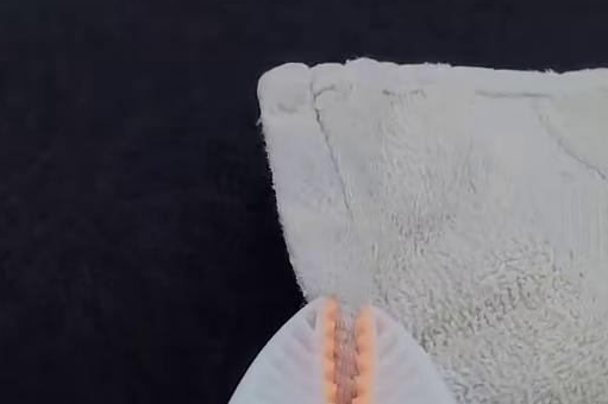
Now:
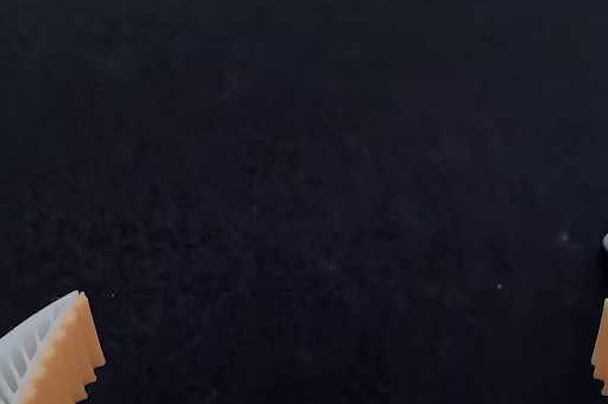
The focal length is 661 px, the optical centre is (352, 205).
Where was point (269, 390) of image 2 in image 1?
out of view
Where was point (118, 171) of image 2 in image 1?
out of view
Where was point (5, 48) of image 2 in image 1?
out of view
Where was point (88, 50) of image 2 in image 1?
out of view
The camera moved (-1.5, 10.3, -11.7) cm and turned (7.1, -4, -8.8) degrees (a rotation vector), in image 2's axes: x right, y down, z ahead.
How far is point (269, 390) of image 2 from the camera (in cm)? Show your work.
Match in image 1: out of view, so can't triangulate
Depth by eye ≈ 19.2 cm
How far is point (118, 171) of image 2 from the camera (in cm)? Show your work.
Match in image 1: out of view, so can't triangulate
Depth by eye ≈ 22.9 cm
